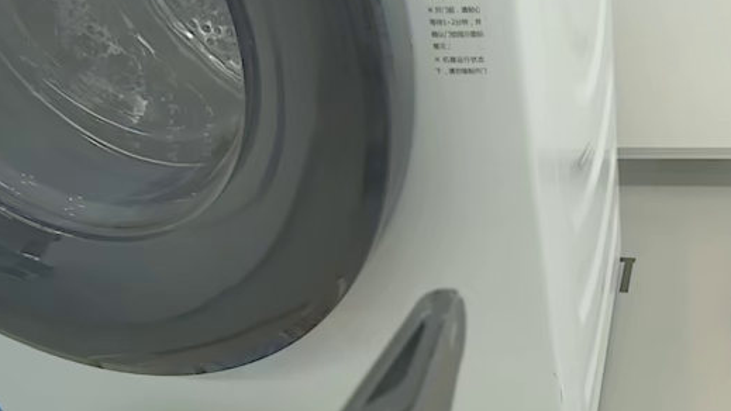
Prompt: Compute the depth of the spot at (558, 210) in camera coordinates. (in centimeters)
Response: Roughly 43.4 centimeters from the viewpoint.

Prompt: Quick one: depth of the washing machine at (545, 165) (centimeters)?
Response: Roughly 39.8 centimeters.

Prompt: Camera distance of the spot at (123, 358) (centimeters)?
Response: 51.7 centimeters, roughly.

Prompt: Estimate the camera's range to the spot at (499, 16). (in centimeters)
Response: 34.6 centimeters from the camera.

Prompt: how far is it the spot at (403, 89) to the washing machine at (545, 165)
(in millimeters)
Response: Close to 96 millimeters.

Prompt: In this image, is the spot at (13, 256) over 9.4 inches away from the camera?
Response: yes

